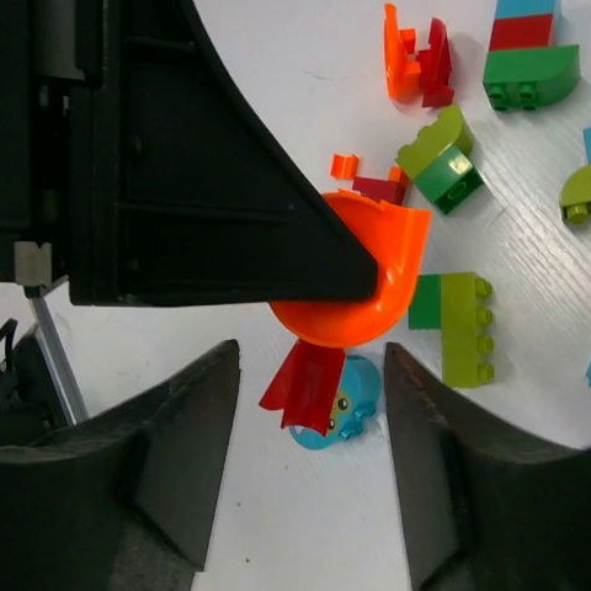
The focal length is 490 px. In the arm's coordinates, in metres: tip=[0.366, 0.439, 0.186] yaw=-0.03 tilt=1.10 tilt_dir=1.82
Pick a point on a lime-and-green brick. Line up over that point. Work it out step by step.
Lime-and-green brick: at (467, 345)
Going straight down, the gripper lands at: (324, 354)
Gap right in the picture: about 0.017 m
Gap up in the picture: about 0.009 m
Picture right, in the arm's axes = (cos(yaw), sin(yaw)) = (cos(-0.03), sin(-0.03)) = (1.000, -0.030)
Picture up, in the arm's axes = (-sin(yaw), cos(yaw)) = (0.030, 1.000)
Move = gap right * picture right + gap up * picture up = 0.017 * (1.000, -0.030) + 0.009 * (0.030, 1.000) = (0.017, 0.008) m
Goal = tip + move = (0.366, 0.439) + (0.017, 0.008) = (0.383, 0.447) m
Distance to move = sqrt(0.017^2 + 0.008^2) = 0.019 m
Lined up before moving (within 0.02 m)? 0.019 < 0.02, so yes
